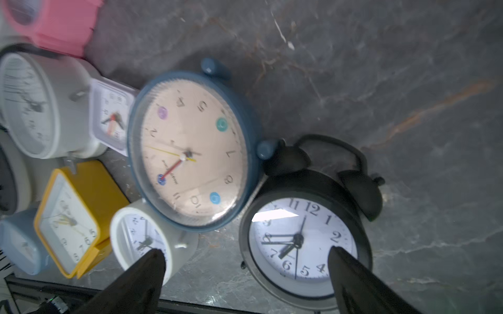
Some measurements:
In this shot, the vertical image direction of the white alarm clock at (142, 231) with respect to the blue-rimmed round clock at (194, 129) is down.
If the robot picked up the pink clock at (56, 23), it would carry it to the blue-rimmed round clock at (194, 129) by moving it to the right in the frame.
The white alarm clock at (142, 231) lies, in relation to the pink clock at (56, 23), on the right side of it in the image.
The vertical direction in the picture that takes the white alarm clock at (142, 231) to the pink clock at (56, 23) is up.
